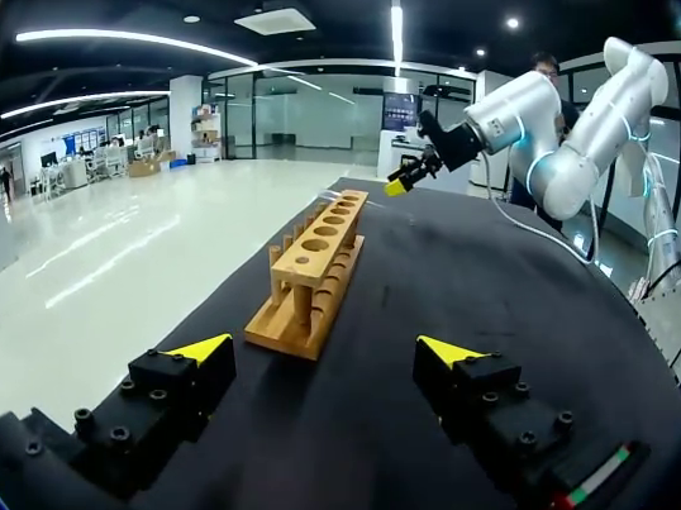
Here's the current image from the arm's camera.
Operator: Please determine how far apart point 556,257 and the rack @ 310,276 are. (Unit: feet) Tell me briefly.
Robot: Straight line: 1.7ft.
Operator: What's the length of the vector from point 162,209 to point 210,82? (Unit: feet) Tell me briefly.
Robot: Looks like 14.0ft.
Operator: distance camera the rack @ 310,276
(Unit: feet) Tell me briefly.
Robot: Roughly 0.6ft from the viewpoint.
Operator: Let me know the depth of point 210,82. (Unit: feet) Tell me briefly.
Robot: 16.7ft.
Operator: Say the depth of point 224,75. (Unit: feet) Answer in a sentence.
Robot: I'd estimate 16.4ft.
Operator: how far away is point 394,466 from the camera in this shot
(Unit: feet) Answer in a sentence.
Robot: I'd say 0.4ft.
